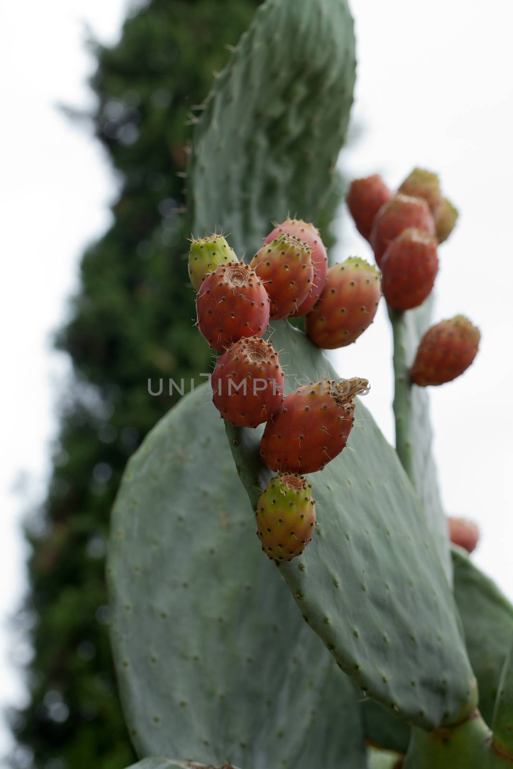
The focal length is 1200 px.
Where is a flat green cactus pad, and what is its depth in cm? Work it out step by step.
Location: (371, 567)
Edges: (276, 325), (436, 725)
Size in pixels = √((436 − 276)² + (725 − 325)²) = 431 px
Real size ≈ 30.9 cm
Distance = focal length × real size / size in pixels = 1200 × 30.9 / 431 = 86.0 cm
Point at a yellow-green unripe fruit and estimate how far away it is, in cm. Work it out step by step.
Location: (285, 517)
Edges: (280, 560), (291, 473)
Size in pixels = √((291 − 280)² + (560 − 473)²) = 88 px
Real size ≈ 5.3 cm
Distance = focal length × real size / size in pixels = 1200 × 5.3 / 88 = 72.3 cm
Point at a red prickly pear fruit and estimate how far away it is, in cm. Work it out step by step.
Location: (311, 426)
Edges: (268, 467), (365, 379)
Size in pixels = √((365 − 268)² + (467 − 379)²) = 131 px
Real size ≈ 8.2 cm
Distance = focal length × real size / size in pixels = 1200 × 8.2 / 131 = 75.1 cm
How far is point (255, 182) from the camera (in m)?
1.118
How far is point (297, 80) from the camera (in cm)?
112.2
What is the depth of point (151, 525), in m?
1.038
